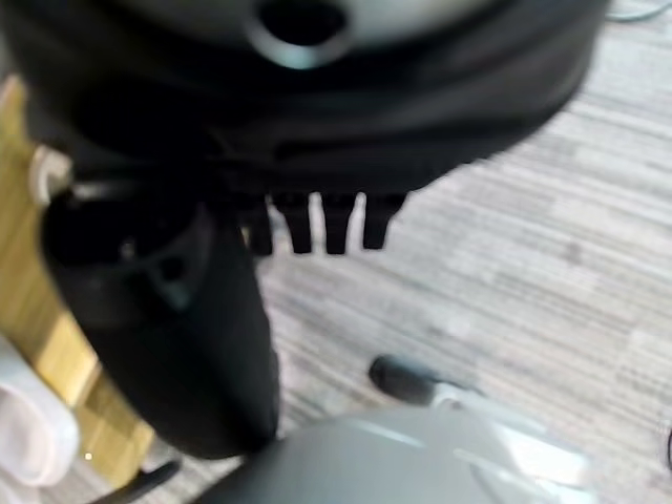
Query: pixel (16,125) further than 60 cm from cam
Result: No.
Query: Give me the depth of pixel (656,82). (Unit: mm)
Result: Estimated at 503 mm.
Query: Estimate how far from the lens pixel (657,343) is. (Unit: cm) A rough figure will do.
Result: Pixel (657,343) sits about 43 cm away.
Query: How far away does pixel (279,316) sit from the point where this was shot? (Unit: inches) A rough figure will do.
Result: Its depth is about 23 in.
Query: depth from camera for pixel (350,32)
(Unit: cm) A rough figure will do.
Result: About 4 cm.
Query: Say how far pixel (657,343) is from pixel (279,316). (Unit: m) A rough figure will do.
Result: Approximately 0.57 m.
